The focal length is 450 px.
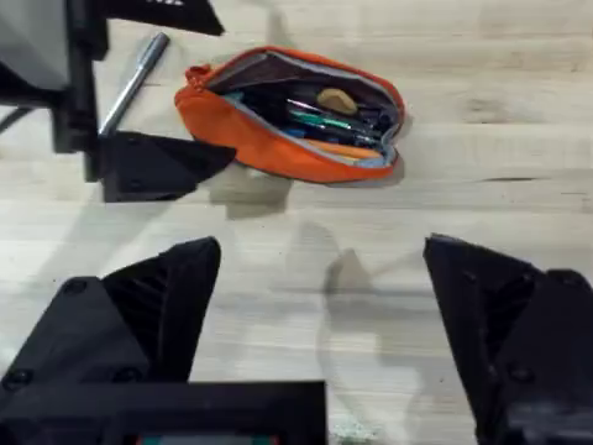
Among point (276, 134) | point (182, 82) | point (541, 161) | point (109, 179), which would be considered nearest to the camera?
point (109, 179)

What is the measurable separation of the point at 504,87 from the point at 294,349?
0.345 metres

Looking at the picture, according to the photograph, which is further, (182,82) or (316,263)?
(182,82)

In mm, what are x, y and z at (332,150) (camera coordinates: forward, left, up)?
(445, -36, 72)

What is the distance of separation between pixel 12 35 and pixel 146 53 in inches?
12.53

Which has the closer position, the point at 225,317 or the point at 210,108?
the point at 210,108

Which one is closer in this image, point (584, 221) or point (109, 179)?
point (109, 179)

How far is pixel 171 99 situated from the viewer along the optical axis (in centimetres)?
51.6

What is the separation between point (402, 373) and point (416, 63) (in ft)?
1.051

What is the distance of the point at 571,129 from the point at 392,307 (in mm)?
253

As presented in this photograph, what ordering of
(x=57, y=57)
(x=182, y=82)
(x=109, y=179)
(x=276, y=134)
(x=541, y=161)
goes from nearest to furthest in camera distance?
(x=57, y=57) → (x=109, y=179) → (x=276, y=134) → (x=541, y=161) → (x=182, y=82)

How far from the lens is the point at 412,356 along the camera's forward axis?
44.3cm

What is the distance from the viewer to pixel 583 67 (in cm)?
44.2

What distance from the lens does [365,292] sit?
1.501 ft

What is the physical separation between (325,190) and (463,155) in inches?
5.77

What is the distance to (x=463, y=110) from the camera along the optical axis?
458 millimetres

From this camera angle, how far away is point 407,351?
0.445 metres

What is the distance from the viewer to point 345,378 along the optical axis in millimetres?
452

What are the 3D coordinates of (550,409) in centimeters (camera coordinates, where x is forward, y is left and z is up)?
(9.8, -5.6, -4.2)

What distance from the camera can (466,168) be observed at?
17.81 inches

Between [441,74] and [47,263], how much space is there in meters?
0.478

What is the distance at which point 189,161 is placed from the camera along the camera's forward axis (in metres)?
0.318

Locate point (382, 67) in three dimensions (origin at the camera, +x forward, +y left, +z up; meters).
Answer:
(0.477, -0.092, 0.166)
